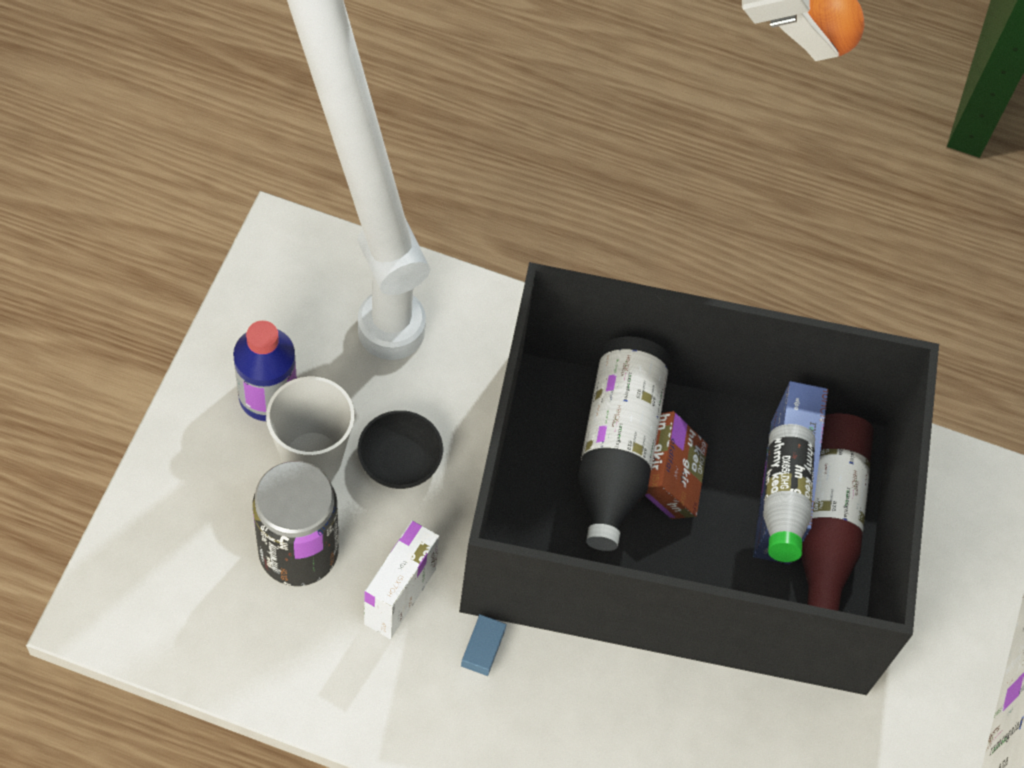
The cup @ (311,422) lies at roughly 6.1ft from the camera.
Comparing the surface at (986,295) with the surface at (588,313), the object at greater depth is the surface at (986,295).
For the block @ (483,645) versus the surface at (28,113), the deeper object is the surface at (28,113).
The distance from the camera to the bottle @ (621,434) comes out to 5.8ft.
Looking through the camera, the surface at (500,565) is about 5.5ft away.
The estimated depth of the surface at (377,353) from the camera is 6.3ft.
